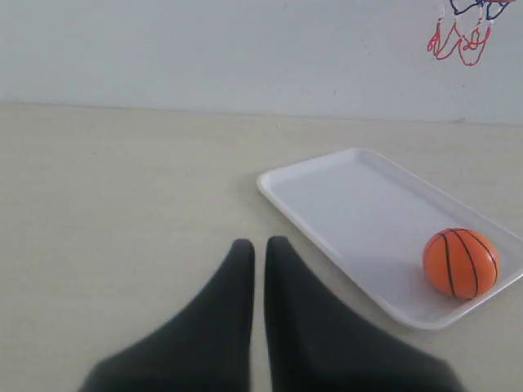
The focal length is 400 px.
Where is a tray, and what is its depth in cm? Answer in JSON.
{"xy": [350, 208], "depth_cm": 47.8}
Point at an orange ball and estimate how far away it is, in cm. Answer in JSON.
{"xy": [461, 262], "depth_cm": 33.9}
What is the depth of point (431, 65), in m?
0.66
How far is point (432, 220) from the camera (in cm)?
46.4
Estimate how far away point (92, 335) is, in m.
0.32
